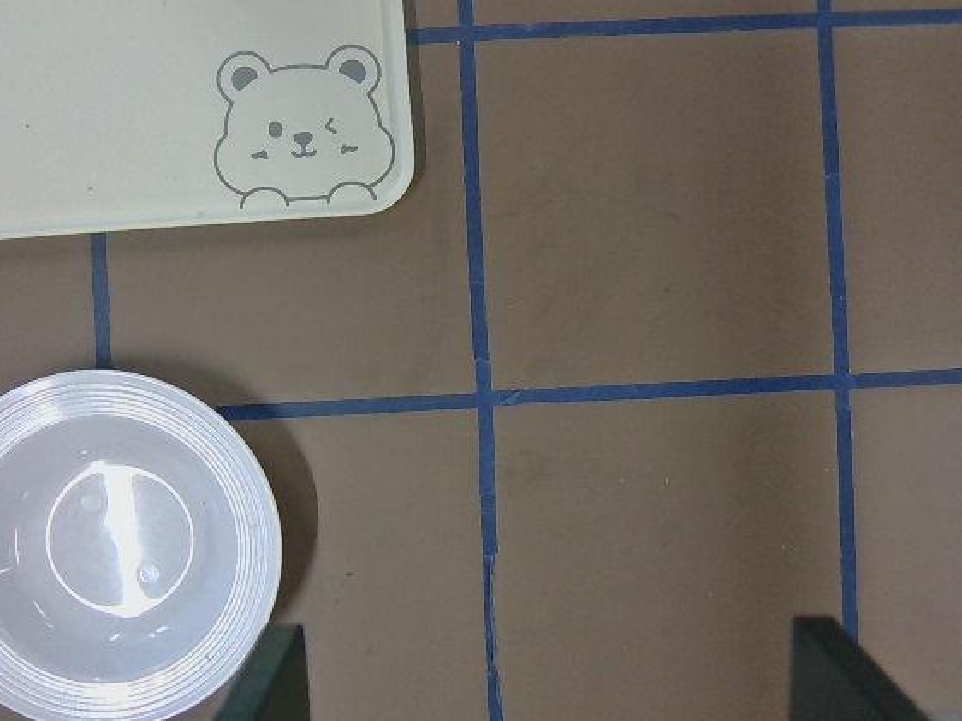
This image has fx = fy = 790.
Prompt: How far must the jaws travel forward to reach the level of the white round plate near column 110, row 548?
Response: about 34.6 centimeters

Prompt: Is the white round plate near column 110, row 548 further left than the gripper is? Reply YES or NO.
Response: YES

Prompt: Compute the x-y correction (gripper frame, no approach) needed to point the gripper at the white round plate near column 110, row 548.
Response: 25.6 centimeters left, 10.3 centimeters down

